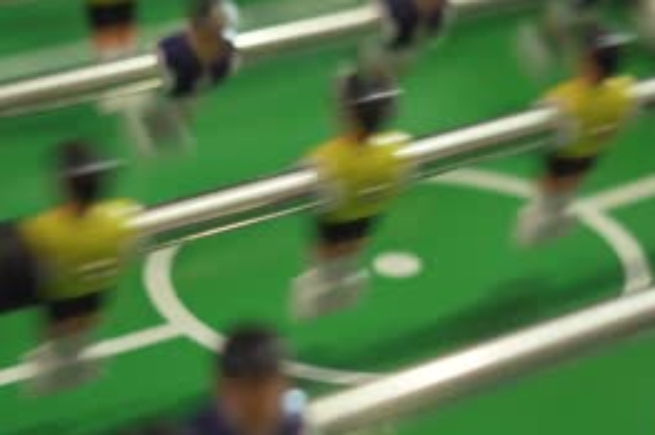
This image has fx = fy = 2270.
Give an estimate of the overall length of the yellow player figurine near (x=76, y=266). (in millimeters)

91 mm

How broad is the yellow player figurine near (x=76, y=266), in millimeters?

32 mm

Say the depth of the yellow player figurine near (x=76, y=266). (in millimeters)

869 mm

